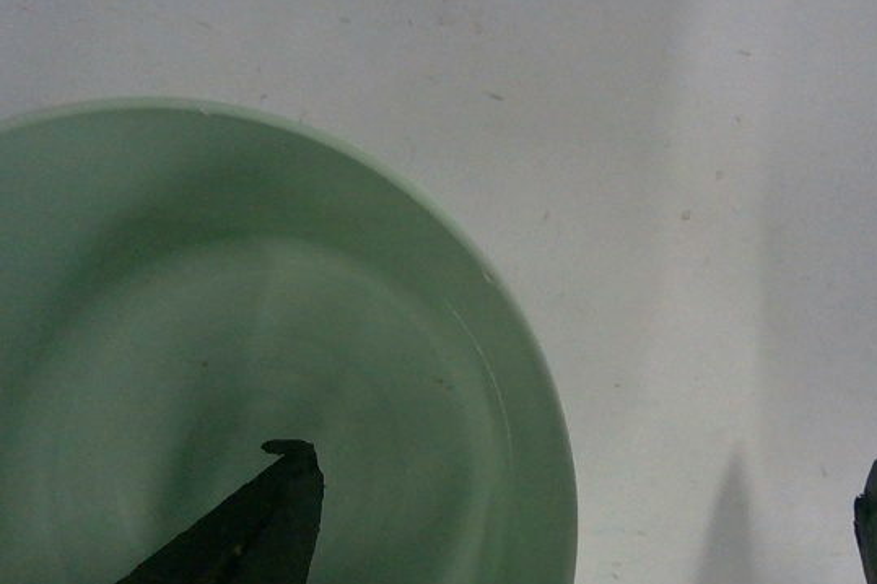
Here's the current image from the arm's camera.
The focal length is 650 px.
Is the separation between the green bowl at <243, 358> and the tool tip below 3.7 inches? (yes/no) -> yes
